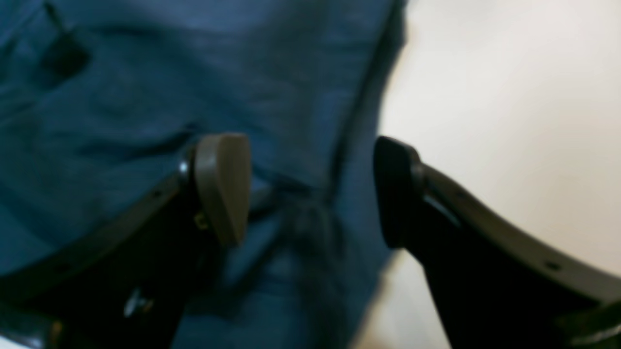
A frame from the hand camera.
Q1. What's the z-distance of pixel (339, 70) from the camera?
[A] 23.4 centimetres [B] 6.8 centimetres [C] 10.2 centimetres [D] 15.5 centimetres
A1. D

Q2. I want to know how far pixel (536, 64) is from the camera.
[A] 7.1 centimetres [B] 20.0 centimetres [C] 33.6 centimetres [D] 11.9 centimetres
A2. B

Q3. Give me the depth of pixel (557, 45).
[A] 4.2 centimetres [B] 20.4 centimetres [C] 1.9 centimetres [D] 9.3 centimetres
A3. B

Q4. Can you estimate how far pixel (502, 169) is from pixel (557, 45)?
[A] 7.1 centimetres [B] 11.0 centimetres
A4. B

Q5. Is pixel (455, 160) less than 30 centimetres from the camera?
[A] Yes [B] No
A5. A

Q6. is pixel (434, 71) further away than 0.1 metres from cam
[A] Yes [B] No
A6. A

